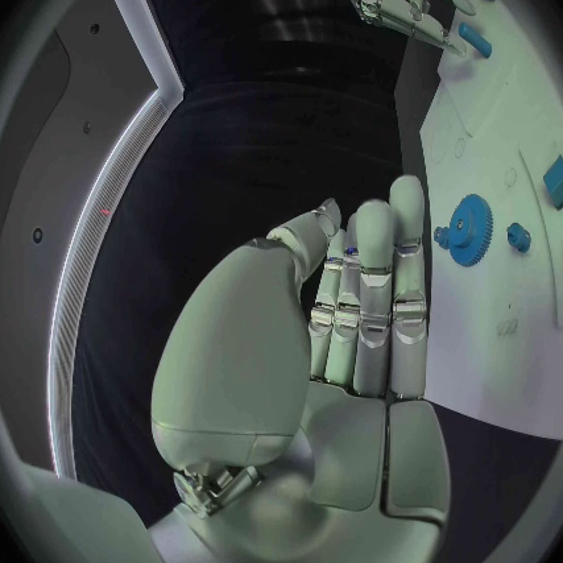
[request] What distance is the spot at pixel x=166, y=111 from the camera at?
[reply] 913 millimeters
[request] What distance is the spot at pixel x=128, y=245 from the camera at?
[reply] 785 millimeters
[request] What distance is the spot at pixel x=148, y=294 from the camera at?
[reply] 725 millimeters
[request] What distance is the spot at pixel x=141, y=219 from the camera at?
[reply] 803 millimeters
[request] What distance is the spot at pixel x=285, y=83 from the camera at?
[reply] 812 millimeters
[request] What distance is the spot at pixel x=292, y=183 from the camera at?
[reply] 712 millimeters
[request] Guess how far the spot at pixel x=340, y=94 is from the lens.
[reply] 751 millimeters
